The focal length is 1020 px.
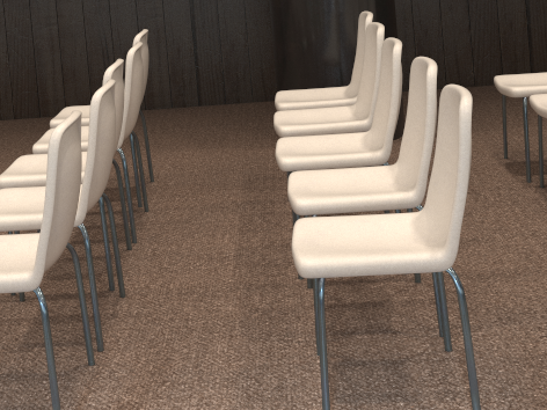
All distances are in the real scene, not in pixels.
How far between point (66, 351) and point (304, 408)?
93cm

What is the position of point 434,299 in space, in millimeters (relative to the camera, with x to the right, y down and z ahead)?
(579, 326, 4019)

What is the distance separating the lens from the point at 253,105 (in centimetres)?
796

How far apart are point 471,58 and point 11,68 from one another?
3.62 m

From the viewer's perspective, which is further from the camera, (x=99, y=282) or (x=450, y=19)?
(x=450, y=19)

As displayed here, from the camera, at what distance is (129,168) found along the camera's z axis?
246 inches

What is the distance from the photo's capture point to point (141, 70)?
4858mm

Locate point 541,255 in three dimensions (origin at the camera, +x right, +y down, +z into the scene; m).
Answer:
(1.07, 0.18, 4.41)

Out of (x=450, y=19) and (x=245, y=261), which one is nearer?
(x=245, y=261)

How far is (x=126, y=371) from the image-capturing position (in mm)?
3547

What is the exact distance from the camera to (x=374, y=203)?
3.61 meters

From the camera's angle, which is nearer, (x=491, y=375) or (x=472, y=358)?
(x=472, y=358)

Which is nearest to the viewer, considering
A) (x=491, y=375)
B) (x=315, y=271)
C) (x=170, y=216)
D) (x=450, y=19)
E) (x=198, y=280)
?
(x=315, y=271)

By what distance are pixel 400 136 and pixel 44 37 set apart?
304cm

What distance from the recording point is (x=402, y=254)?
304 centimetres

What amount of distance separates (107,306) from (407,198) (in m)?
1.28

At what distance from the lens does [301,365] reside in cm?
353

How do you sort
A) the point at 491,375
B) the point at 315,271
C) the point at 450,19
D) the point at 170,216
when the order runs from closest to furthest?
the point at 315,271 → the point at 491,375 → the point at 170,216 → the point at 450,19

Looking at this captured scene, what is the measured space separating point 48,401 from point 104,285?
1006 millimetres

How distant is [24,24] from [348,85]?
9.75ft

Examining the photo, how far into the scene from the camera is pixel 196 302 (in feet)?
13.4

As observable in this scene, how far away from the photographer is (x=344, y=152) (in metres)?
4.34

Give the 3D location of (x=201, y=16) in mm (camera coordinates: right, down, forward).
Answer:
(-551, -1448, 7905)
